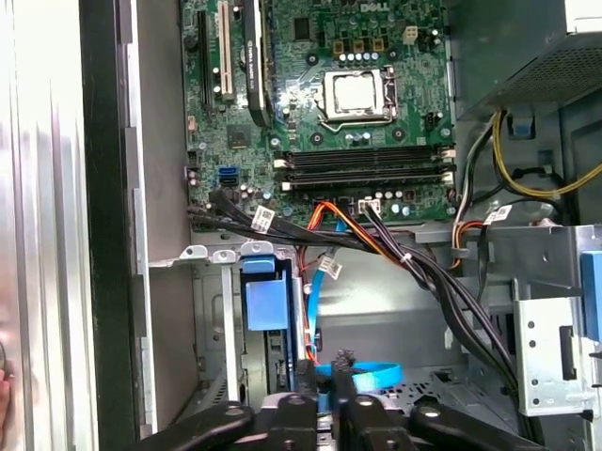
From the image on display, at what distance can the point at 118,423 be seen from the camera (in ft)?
0.594

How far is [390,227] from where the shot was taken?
0.349m

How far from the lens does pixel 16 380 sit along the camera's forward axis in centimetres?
35.7

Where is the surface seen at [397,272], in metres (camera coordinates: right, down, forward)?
(0.092, 0.040, 0.356)

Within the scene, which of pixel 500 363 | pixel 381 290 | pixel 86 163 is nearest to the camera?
pixel 86 163

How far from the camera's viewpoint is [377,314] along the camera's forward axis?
355 millimetres

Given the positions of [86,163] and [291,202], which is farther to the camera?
[291,202]

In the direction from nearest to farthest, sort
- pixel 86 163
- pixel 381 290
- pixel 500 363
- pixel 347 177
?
pixel 86 163, pixel 500 363, pixel 347 177, pixel 381 290

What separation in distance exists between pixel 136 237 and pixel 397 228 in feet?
0.773

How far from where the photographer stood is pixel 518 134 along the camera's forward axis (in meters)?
0.350

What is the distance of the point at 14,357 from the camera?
1.173ft

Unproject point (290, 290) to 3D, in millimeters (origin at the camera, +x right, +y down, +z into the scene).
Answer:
(-6, 34, 209)

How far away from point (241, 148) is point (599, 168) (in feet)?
0.944

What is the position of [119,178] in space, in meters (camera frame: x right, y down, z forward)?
(-0.090, -0.026, 0.183)

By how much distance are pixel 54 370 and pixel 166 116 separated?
0.886 feet

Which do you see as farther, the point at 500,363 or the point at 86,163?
the point at 500,363

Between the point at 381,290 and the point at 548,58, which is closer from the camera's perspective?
the point at 548,58

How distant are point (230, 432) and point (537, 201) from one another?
0.308 m

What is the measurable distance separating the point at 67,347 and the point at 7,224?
134mm

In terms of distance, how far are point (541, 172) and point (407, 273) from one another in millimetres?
156

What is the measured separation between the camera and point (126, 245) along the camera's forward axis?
0.184m

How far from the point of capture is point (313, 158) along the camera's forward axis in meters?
0.332

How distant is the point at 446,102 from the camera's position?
342 mm
